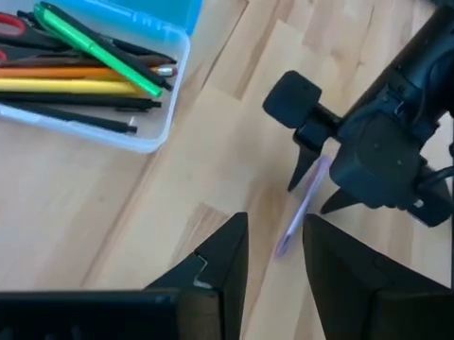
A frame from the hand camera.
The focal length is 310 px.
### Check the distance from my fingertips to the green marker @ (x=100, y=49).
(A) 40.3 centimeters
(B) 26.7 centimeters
B

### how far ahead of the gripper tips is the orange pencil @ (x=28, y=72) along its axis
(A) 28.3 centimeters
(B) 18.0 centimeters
B

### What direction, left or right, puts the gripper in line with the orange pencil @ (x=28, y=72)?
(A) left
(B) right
A

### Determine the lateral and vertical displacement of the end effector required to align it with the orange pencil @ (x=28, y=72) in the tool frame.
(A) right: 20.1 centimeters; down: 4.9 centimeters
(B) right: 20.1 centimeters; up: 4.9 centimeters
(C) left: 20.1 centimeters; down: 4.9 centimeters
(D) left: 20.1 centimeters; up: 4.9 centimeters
D

